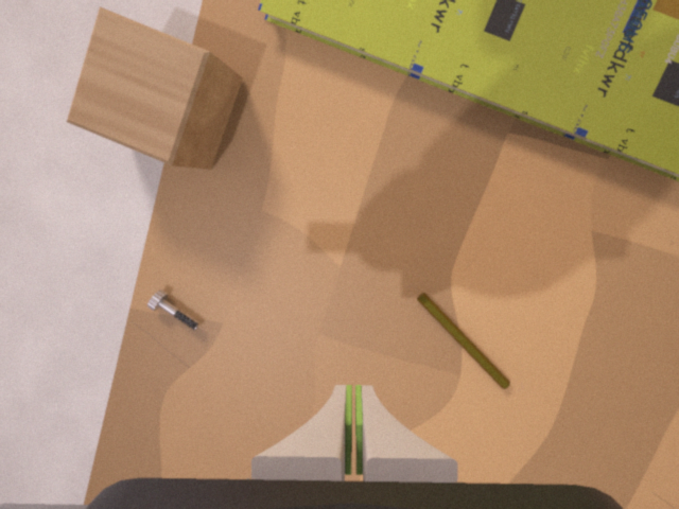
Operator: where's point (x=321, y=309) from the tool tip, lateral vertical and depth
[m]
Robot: 0.01 meters left, 0.01 meters up, 0.08 meters forward
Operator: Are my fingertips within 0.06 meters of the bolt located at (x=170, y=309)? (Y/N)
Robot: N
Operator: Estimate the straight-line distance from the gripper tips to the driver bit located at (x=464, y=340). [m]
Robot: 0.08 meters
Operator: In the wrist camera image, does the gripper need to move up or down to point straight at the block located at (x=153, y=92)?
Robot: Up
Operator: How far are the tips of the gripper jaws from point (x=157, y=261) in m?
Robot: 0.12 meters
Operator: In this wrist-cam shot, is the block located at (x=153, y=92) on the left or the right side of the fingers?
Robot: Left
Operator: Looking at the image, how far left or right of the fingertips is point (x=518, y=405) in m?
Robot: 0.07 meters right
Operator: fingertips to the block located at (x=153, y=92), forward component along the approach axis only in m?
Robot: 0.03 meters
